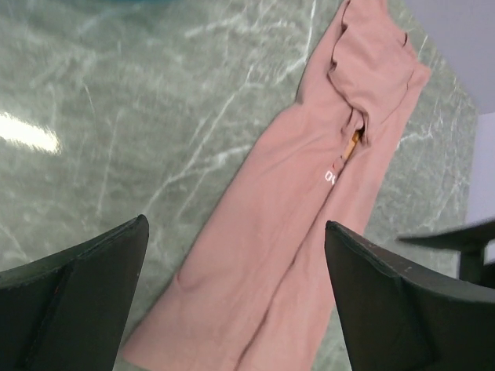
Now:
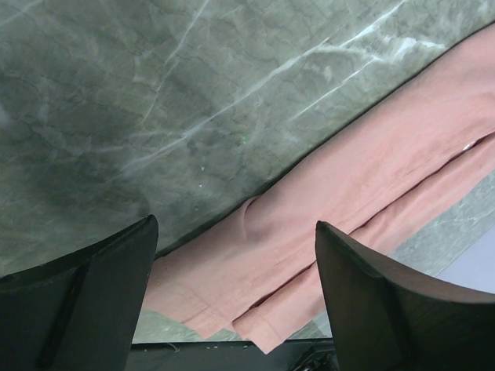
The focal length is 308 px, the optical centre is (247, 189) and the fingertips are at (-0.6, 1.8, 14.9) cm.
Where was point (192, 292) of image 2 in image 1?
[172, 349]
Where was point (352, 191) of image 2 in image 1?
[252, 240]
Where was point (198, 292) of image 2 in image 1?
[177, 348]
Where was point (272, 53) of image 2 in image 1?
[145, 192]
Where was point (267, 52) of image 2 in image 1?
[142, 193]
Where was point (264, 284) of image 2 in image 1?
[232, 331]
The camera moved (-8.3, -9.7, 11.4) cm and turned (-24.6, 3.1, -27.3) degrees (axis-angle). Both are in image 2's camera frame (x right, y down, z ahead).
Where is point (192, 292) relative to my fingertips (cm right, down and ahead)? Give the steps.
In image 1: (172, 349)
Lens distortion: small
Corrected for the turn = (172, 349) rotated by (24.6, -3.1, 27.3) degrees = (131, 160)
Disparity in y = 160 - 292 = -132 px
Pixels from centre = 160 - 189 = -29 px
Depth = (focal length × move down - pixels from centre × move ahead) / disparity = (308 × (-9.7) - (-29) × 11.4) / (-132) = (-2987.6 - (-330.6)) / (-132) = -2657 / (-132) = 20.1 cm
Right of the camera = (x - centre x) × depth / focal length = (192 - 247) × 20.1 / 308 = -3.6 cm
Down from the camera = (y - centre y) × depth / focal length = (292 - 189) × 20.1 / 308 = 6.7 cm
From the fingertips = (right, down, depth) - fingertips = (-3.6, 6.7, 20.1) - (-0.6, 1.8, 14.9) = (-3.0, 4.9, 5.2) cm
Between the fingers? no
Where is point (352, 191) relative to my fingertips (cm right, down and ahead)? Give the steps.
In image 1: (252, 240)
Lens distortion: small
Corrected for the turn = (252, 240) rotated by (24.6, -3.1, 27.3) degrees = (243, 103)
Disparity in x = 243 - 352 = -109 px
Pixels from centre = 243 - 247 = -4 px
Depth = (focal length × move right - pixels from centre × move ahead) / disparity = (308 × (-8.3) - (-4) × 11.4) / (-109) = (-2556.4 - (-45.6)) / (-109) = -2510.8 / (-109) = 23.0 cm
Right of the camera = (x - centre x) × depth / focal length = (352 - 247) × 23.0 / 308 = 7.8 cm
Down from the camera = (y - centre y) × depth / focal length = (191 - 189) × 23.0 / 308 = 0.1 cm
From the fingertips = (right, down, depth) - fingertips = (7.8, 0.1, 23.0) - (-0.6, 1.8, 14.9) = (8.4, -1.7, 8.1) cm
Between the fingers? no
